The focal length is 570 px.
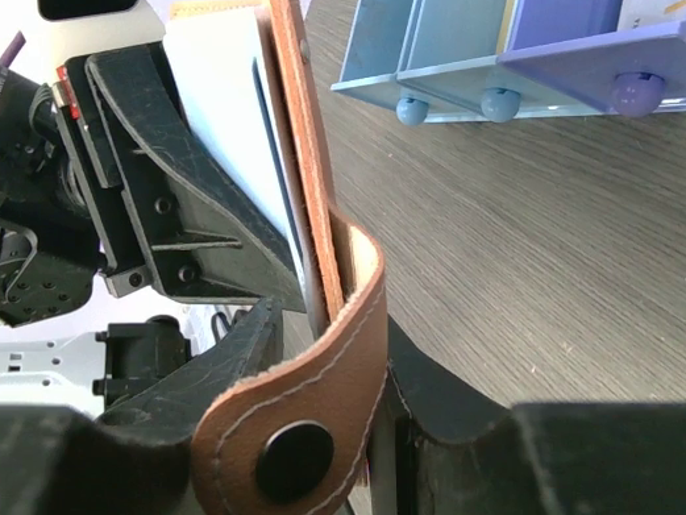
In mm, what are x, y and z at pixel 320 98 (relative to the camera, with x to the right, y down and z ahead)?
(-22, -155, 552)

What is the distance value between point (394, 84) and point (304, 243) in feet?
0.72

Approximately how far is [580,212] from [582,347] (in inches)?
2.56

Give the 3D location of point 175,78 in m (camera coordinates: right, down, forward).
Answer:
(-0.061, -0.065, 0.205)

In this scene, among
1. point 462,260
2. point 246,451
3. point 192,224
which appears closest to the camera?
point 246,451

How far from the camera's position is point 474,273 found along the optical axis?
33.5 cm

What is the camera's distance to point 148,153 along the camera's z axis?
20.4cm

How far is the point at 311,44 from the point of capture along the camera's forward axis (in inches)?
23.19

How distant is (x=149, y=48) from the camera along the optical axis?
217 mm

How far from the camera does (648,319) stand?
242 millimetres

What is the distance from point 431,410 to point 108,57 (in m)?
0.18

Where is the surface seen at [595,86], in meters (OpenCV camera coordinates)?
(0.105, -0.071, 0.237)

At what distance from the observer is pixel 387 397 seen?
0.09 m

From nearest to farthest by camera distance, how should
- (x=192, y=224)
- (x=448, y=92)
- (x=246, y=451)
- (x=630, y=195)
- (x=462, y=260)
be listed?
(x=246, y=451) < (x=192, y=224) < (x=630, y=195) < (x=448, y=92) < (x=462, y=260)

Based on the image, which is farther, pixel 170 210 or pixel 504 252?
pixel 504 252

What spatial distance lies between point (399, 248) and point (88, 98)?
0.787 feet

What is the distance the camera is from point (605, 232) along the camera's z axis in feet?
0.87

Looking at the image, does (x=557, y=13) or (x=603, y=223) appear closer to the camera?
(x=557, y=13)

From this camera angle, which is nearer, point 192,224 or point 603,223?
point 192,224

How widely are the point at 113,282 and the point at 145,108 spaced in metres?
0.07

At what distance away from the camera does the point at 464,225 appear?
349 millimetres

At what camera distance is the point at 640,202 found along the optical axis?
25.4 centimetres

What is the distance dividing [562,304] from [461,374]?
0.255ft
